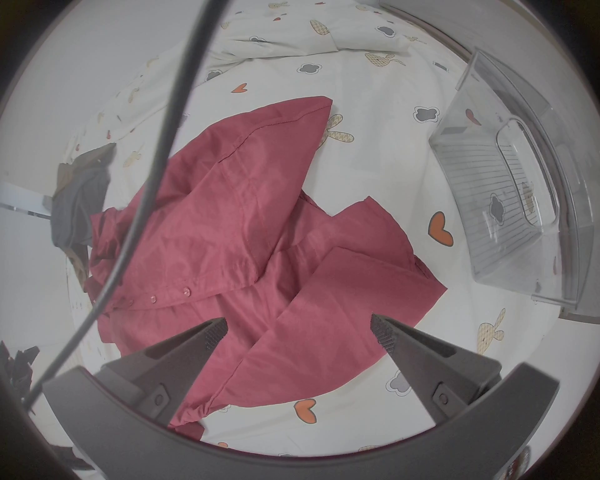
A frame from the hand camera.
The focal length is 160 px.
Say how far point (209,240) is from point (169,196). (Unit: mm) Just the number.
97

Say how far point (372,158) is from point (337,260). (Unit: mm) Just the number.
135

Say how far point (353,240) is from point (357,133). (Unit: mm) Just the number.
147

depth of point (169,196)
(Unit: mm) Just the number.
186

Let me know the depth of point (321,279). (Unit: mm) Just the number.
153

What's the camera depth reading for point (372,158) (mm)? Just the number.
178

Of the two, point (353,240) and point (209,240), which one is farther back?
point (209,240)

